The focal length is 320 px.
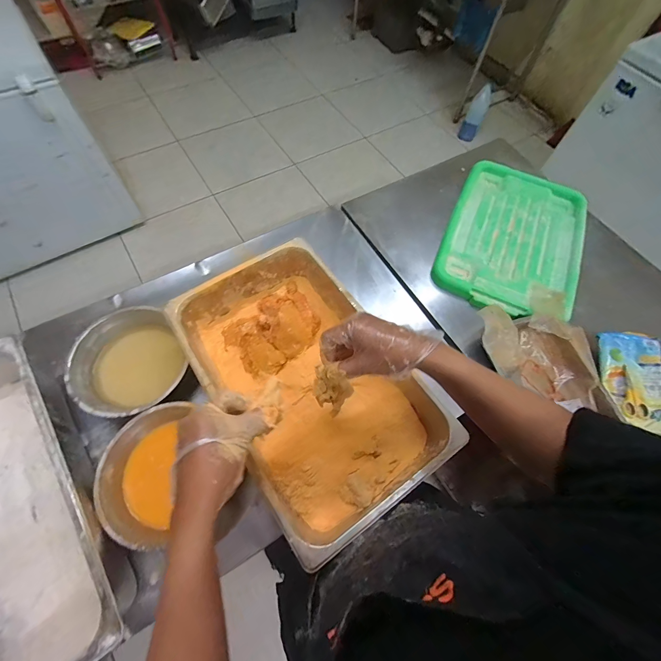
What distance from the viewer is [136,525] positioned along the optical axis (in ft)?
1.810

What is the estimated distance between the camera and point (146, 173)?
2188mm

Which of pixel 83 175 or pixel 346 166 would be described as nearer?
pixel 83 175

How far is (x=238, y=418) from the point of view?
0.388 meters

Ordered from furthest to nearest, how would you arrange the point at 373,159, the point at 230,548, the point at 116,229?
the point at 373,159 → the point at 116,229 → the point at 230,548

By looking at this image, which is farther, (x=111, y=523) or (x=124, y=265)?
(x=124, y=265)

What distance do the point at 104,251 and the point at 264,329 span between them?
5.268ft

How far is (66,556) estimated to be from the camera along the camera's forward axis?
55.4 cm

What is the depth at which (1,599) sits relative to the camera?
0.507 meters

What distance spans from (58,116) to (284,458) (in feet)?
5.512

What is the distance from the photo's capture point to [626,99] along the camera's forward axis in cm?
149.2

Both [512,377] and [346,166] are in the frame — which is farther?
[346,166]

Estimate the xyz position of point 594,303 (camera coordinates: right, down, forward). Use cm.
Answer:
(87.7, -8.9, 107.3)

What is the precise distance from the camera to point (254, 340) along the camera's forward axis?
0.687 metres

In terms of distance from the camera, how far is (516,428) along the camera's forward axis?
37.2 centimetres

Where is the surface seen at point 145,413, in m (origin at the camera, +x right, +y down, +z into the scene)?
(-0.346, 0.156, 0.606)

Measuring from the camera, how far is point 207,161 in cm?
224.8

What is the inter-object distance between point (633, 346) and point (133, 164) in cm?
279.2

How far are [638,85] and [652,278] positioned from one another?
112.7 centimetres

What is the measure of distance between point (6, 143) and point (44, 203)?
28.3 cm

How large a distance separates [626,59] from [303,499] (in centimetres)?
211.4

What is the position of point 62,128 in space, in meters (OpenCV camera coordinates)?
(-1.124, -0.847, 1.357)

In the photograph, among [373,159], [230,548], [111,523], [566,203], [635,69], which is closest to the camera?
[111,523]
